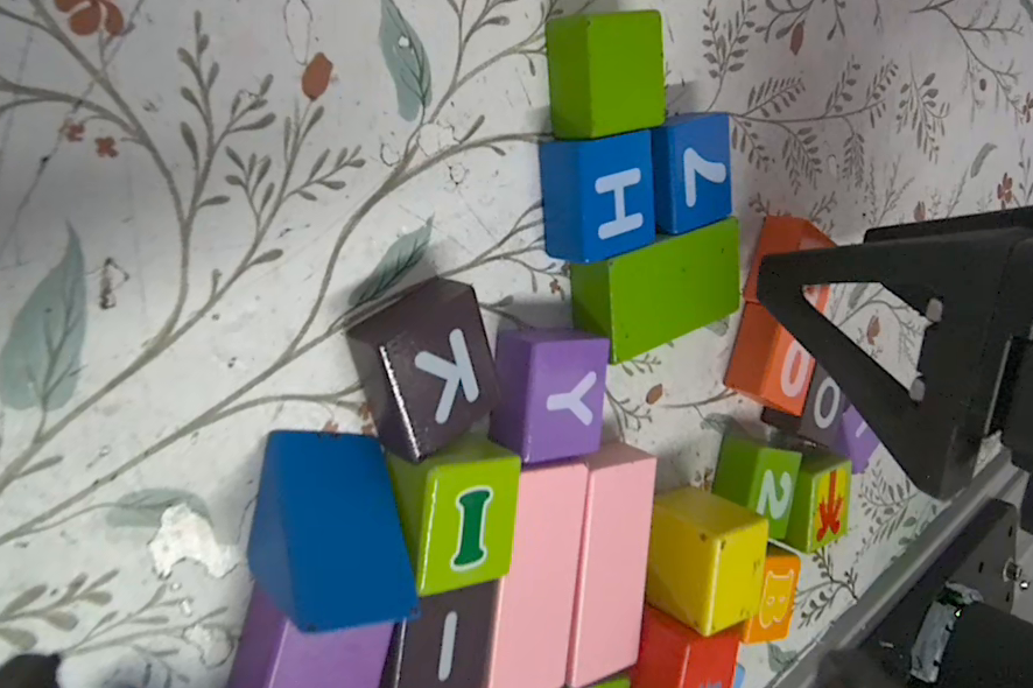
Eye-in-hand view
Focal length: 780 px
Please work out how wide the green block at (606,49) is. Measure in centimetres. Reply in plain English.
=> I'd put it at 3.4 centimetres.
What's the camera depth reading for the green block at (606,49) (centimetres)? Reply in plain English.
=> It's 21.0 centimetres away.
